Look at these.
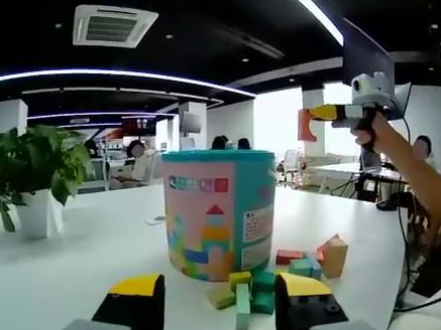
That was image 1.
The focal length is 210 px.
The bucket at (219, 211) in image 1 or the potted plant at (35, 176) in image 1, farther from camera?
the potted plant
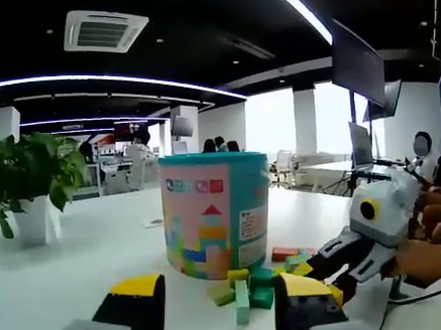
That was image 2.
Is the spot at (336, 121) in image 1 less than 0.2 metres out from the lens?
no
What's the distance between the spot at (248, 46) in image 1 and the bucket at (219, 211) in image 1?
4.030 metres
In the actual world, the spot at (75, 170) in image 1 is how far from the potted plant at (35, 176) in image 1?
0.139 metres
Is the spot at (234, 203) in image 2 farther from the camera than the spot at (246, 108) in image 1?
no
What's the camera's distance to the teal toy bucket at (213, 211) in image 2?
0.304 metres
